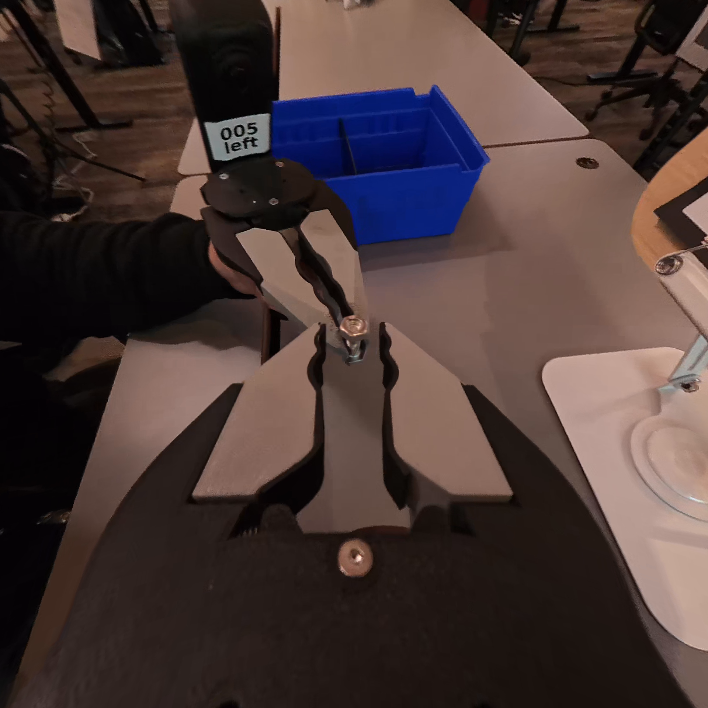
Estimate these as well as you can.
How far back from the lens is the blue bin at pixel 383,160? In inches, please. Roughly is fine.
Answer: 20 inches.
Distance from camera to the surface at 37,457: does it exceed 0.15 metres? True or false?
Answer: True.
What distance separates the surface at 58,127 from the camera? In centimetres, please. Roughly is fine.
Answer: 229 centimetres.
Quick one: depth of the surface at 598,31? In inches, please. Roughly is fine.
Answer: 120 inches.
